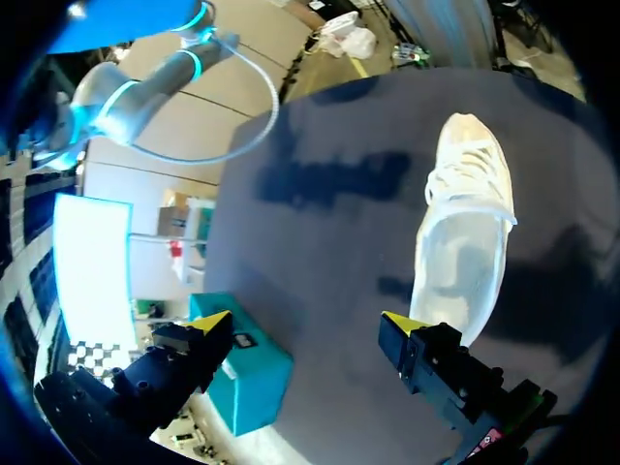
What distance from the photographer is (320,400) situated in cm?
32.9

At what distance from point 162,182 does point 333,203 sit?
193.8cm

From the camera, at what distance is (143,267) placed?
1.745 m

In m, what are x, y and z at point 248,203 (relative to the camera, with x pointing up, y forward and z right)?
(0.101, 0.597, -0.180)

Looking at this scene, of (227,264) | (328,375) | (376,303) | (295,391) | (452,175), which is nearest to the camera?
(452,175)

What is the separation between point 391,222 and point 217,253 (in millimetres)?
668

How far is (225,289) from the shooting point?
0.669 m

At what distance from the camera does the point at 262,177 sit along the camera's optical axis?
0.561m

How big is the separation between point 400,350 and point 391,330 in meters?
0.012

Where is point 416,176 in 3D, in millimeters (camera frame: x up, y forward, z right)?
(88, 261, 158)

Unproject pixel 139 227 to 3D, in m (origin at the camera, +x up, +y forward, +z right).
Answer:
(0.102, 1.544, -1.702)

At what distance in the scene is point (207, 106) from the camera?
4.932ft

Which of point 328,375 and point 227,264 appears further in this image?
point 227,264

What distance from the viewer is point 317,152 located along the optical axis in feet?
1.348

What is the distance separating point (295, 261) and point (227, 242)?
368 millimetres

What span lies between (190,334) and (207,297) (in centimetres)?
59.1

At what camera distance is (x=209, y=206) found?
5.256 feet

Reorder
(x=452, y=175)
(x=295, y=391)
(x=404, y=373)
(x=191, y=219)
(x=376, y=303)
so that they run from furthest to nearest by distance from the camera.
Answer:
1. (x=191, y=219)
2. (x=295, y=391)
3. (x=376, y=303)
4. (x=452, y=175)
5. (x=404, y=373)

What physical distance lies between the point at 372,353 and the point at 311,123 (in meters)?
0.490

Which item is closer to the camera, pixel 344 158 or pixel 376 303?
pixel 376 303

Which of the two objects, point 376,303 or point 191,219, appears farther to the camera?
point 191,219

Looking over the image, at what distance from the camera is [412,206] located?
0.864 feet

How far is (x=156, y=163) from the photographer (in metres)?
1.459
